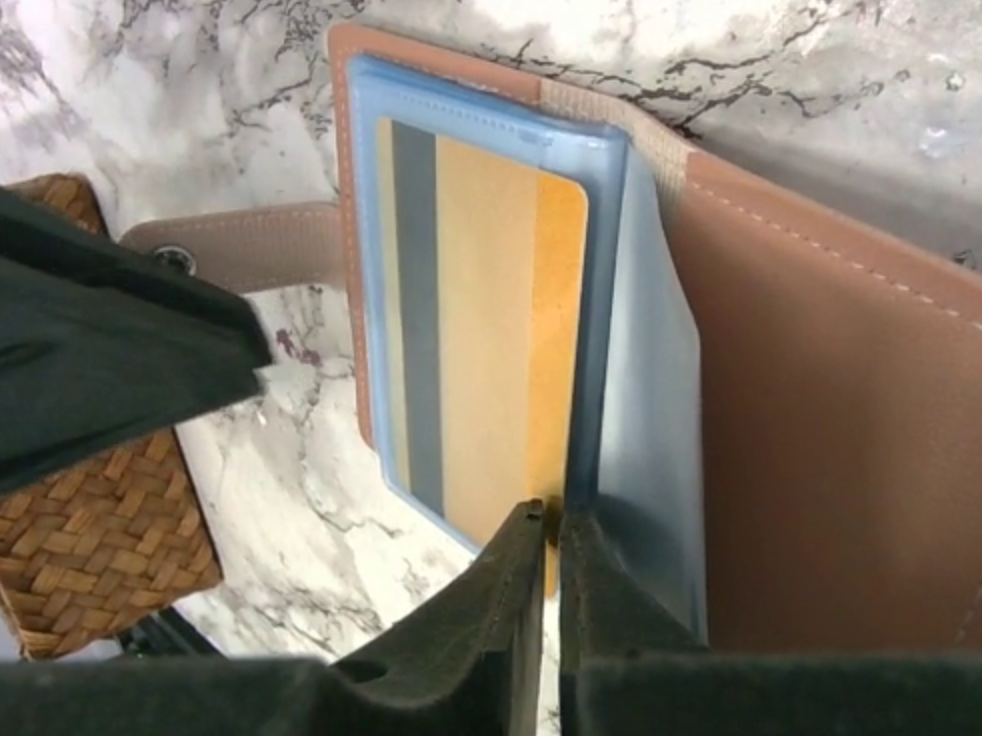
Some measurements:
- Q: lateral offset of the woven tray at (x=103, y=543) from the end effector's fingertips. Give it in mm. Return JSON. Positive means right.
- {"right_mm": -197}
- Advance the TCP 220 mm along its approach direction: would it remain short of the woven tray at (x=103, y=543)? Return JSON.
- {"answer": false}
